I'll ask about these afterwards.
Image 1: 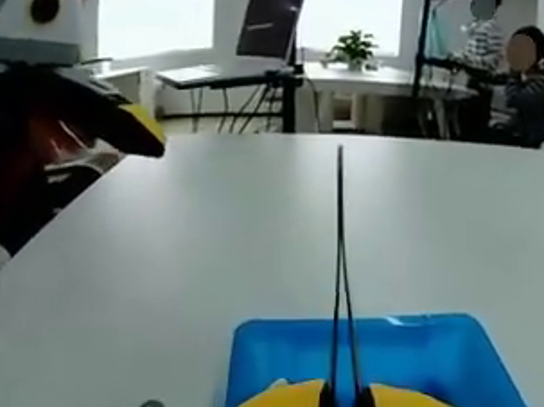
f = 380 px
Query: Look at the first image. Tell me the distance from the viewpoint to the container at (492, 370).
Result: Roughly 13.9cm
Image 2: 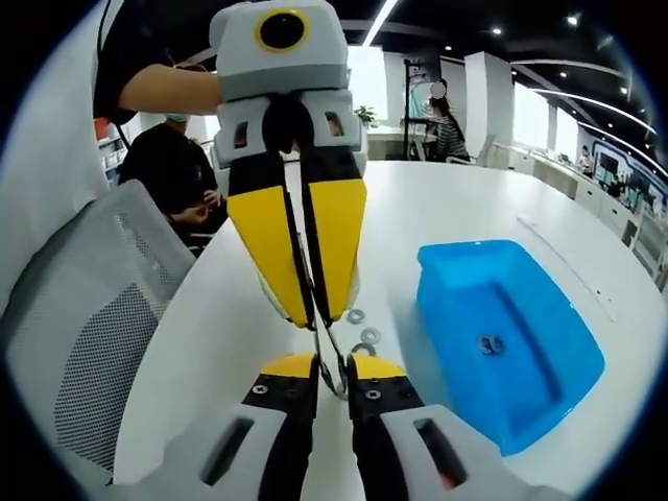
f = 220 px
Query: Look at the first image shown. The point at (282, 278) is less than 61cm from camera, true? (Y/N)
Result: Y
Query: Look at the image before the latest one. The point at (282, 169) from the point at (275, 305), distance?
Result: Roughly 30.9cm
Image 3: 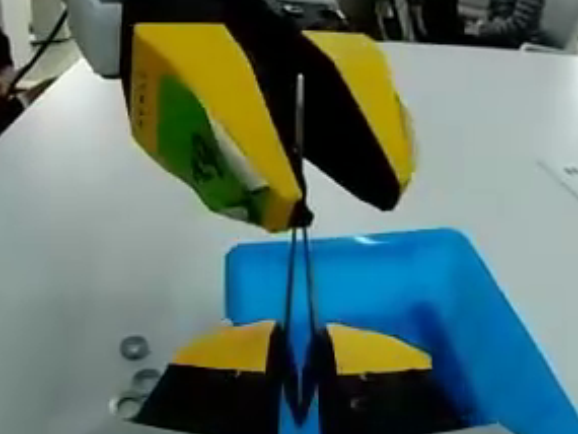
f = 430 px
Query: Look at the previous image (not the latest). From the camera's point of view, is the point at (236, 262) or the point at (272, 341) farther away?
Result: The point at (236, 262)
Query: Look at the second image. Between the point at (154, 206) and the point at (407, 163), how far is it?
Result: Roughly 69.9cm
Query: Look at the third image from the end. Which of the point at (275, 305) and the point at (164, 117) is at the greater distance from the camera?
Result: The point at (164, 117)
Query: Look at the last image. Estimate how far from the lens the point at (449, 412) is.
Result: Roughly 7.4cm
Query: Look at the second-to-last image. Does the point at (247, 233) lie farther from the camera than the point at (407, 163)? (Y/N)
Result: N
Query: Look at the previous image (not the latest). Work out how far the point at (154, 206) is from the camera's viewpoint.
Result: Roughly 22.8cm
